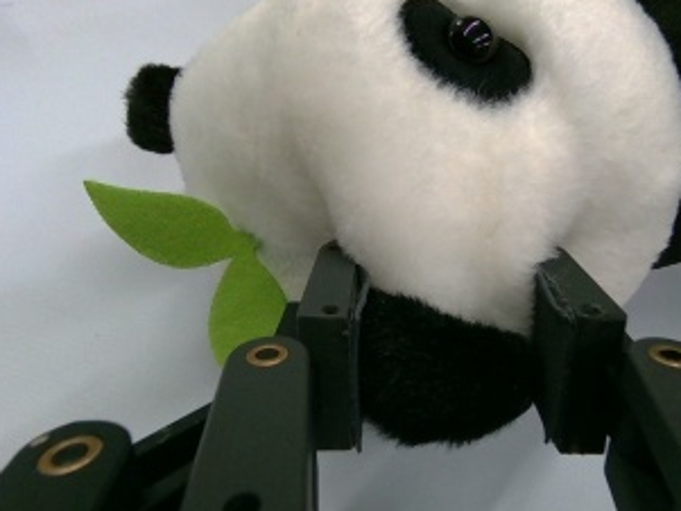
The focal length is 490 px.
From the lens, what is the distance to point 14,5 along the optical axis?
24.2 cm

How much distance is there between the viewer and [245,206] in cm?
13.2

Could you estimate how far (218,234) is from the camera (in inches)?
5.41

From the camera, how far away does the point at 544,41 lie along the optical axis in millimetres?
100

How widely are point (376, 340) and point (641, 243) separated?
6.9cm

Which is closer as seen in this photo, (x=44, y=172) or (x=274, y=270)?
(x=274, y=270)

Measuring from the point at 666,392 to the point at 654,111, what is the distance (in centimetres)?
7.0

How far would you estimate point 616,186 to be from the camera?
105mm

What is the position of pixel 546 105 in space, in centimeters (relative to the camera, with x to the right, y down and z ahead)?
(4.5, -3.3, 10.2)

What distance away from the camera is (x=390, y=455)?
0.141 m

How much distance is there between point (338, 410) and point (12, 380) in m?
0.104

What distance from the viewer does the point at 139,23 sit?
0.252m

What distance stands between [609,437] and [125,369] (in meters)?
0.124

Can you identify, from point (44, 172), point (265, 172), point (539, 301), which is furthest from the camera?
point (44, 172)

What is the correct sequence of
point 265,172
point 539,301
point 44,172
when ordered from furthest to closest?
point 44,172 > point 265,172 > point 539,301

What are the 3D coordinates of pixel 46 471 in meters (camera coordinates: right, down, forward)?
(-0.031, 0.023, 0.057)

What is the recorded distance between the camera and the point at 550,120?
4.01 inches

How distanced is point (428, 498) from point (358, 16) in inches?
4.85

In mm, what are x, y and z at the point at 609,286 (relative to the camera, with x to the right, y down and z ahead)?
(69, 8, 118)

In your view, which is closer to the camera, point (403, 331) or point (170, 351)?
point (403, 331)

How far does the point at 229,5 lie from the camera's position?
28.0cm

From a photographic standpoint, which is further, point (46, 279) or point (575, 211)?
point (46, 279)

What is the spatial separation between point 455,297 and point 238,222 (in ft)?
0.208
